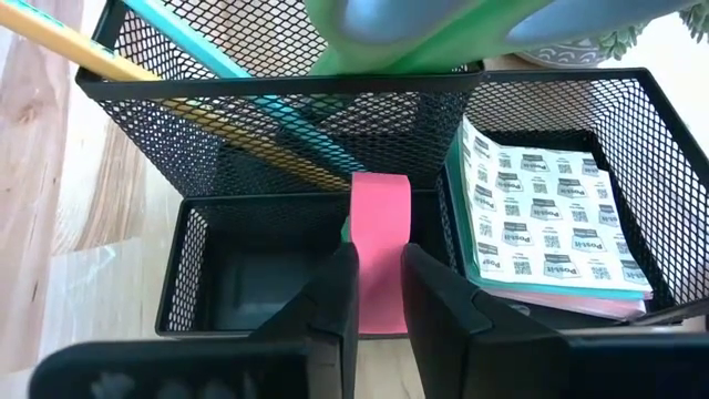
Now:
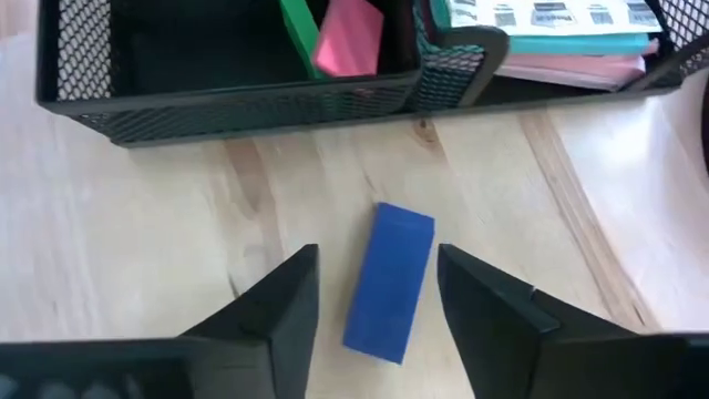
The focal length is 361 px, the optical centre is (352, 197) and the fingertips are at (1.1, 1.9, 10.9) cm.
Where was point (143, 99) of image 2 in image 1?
[219, 333]
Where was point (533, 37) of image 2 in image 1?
[546, 285]
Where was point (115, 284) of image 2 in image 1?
out of view
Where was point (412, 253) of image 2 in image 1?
out of view
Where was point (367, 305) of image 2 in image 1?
out of view
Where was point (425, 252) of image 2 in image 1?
out of view
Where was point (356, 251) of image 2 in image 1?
out of view
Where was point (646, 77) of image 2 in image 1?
[650, 318]
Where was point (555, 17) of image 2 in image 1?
[563, 269]
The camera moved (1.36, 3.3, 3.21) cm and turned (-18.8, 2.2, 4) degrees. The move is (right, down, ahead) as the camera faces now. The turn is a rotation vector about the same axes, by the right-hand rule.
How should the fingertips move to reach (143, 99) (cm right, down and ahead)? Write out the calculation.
In image 1: (219, 333)
Lens distortion: small
With the camera's turn undone = (219, 333) rotated by (18.8, -2.2, -4) degrees = (218, 218)
Shift in y = 218 - 99 = 119 px
Pixels from centre = 218 - 197 = 21 px
Depth = (focal length * move down - pixels from centre * move ahead) / shift = (361 * 3.3 - 21 * 3.21) / 119 = (1191.3 - 67.41) / 119 = 1123.89 / 119 = 9.4 cm
Right of the camera = (x - centre x) * depth / focal length = (143 - 352) * 9.4 / 361 = -5.4 cm
Down from the camera = (y - centre y) * depth / focal length = (99 - 197) * 9.4 / 361 = -2.6 cm
From the fingertips = (right, down, depth) - fingertips = (-5.4, -2.6, 9.4) - (1.1, 1.9, 10.9) = (-6.5, -4.5, -1.5) cm
Would closing now pinch that exact spot? no
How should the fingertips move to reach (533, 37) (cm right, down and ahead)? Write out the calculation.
In image 1: (546, 285)
Lens distortion: small
With the camera's turn undone = (546, 285) rotated by (18.8, -2.2, -4) degrees = (526, 152)
Shift in y = 152 - 37 = 115 px
Pixels from centre = 152 - 197 = -45 px
Depth = (focal length * move down - pixels from centre * move ahead) / shift = (361 * 3.3 - (-45) * 3.21) / 115 = (1191.3 - (-144.45)) / 115 = 1335.75 / 115 = 11.6 cm
Right of the camera = (x - centre x) * depth / focal length = (533 - 352) * 11.6 / 361 = 5.8 cm
Down from the camera = (y - centre y) * depth / focal length = (37 - 197) * 11.6 / 361 = -5.1 cm
From the fingertips = (right, down, depth) - fingertips = (5.8, -5.1, 11.6) - (1.1, 1.9, 10.9) = (4.7, -7.0, 0.7) cm
Would closing now pinch that exact spot? no
